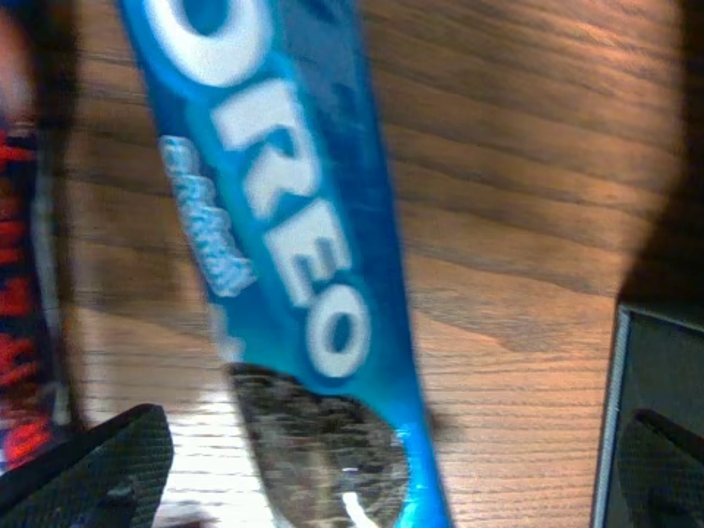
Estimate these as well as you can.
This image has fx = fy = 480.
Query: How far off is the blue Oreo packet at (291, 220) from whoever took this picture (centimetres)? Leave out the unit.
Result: 8.9
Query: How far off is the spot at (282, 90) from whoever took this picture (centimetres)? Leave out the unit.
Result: 8.6
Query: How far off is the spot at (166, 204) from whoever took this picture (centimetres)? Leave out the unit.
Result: 12.4
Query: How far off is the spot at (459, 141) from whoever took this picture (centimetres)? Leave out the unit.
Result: 13.2
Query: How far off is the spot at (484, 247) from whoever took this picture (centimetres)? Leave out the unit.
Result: 13.8
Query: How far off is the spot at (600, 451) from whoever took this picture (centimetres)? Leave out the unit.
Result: 15.4
